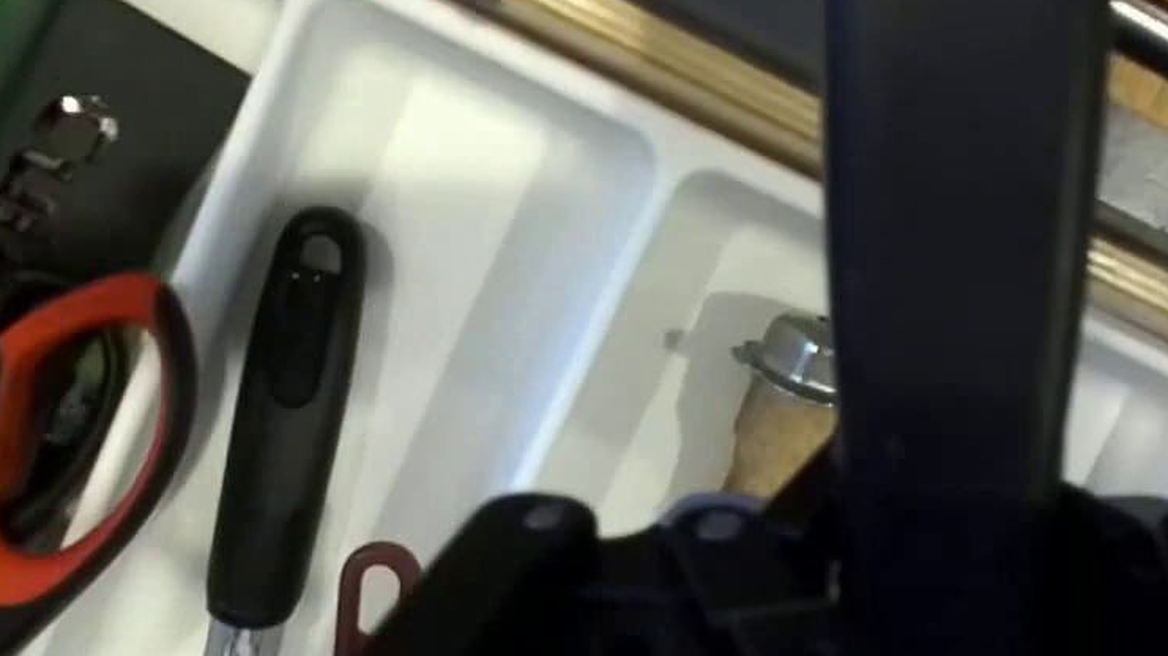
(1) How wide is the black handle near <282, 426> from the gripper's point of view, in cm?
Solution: Approx. 2.6 cm
